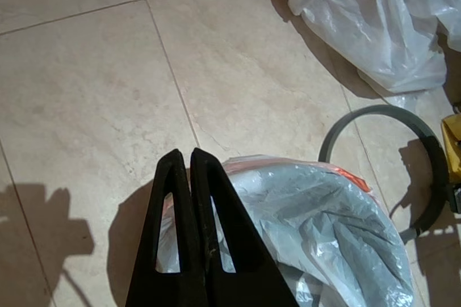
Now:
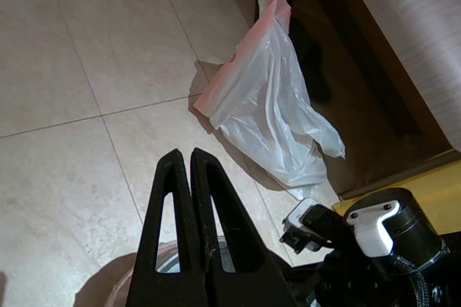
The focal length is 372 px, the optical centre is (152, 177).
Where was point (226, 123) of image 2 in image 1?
[312, 6]
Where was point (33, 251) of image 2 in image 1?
[65, 169]
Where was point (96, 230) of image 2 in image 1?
[139, 146]
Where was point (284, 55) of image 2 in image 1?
out of view
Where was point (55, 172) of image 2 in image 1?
[89, 73]
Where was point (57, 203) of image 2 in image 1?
[92, 112]
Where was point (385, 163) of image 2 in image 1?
out of view
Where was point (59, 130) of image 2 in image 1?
[91, 19]
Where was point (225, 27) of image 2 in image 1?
out of view
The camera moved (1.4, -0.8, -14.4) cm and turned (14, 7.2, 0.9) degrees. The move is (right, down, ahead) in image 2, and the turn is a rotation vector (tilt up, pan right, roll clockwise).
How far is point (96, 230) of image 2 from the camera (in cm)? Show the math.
In image 1: (139, 146)
Lens distortion: small
With the camera's turn undone = (139, 146) rotated by (-14, -7.2, -0.9) degrees = (91, 238)
Parallax in y = 238 - 230 = 8 px, too small to triangulate
Depth: about 75.6 cm
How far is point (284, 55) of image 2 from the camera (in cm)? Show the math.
In image 1: out of view, so can't triangulate
Depth: about 69.9 cm
